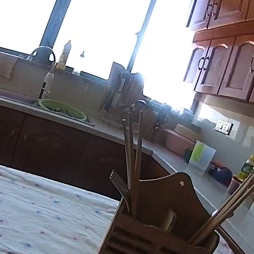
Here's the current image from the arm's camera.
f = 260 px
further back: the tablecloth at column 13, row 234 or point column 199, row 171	point column 199, row 171
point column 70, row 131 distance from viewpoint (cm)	135
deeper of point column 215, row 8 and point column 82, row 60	point column 82, row 60
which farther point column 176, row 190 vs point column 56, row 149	point column 56, row 149
